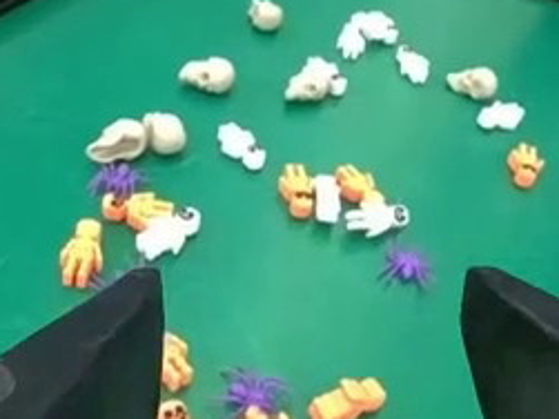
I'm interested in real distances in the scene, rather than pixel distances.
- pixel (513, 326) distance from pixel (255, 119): 0.382 m.
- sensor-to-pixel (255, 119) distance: 0.463 m.
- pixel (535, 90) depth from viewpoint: 0.552 m.
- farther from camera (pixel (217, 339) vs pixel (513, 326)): Pixel (217, 339).
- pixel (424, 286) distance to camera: 0.387 m.
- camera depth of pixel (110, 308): 0.090 m.
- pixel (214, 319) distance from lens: 0.347 m.
